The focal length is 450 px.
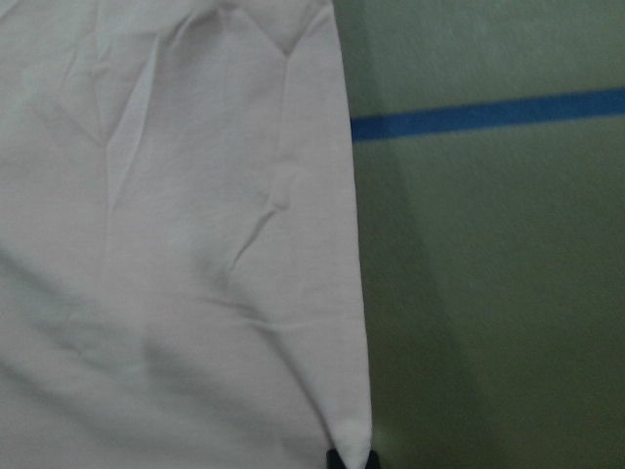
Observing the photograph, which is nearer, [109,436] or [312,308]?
[312,308]

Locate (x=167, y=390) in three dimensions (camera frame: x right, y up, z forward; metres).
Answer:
(-0.061, -0.066, 0.188)

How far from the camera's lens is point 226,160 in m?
0.188

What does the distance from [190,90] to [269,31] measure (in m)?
0.041

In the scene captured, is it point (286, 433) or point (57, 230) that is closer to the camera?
point (286, 433)

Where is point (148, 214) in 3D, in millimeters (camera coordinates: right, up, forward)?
(-72, 8, 197)

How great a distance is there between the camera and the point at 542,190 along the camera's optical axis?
168 millimetres

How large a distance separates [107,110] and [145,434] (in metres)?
0.142

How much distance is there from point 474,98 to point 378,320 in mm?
94

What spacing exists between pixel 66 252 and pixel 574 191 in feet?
0.697

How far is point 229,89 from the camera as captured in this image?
0.621 ft

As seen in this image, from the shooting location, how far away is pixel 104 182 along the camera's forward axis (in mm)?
203

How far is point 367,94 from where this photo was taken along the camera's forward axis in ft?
0.594

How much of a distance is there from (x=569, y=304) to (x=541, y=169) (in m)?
0.051

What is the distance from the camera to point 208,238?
0.187 meters

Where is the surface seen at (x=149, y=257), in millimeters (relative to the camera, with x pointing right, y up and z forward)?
(-71, -11, 195)

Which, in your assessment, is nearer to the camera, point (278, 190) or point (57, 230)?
point (278, 190)

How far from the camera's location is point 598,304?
0.535 feet

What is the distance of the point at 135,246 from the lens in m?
0.198

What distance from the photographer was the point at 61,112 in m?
0.207

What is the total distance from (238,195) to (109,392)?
0.103 m
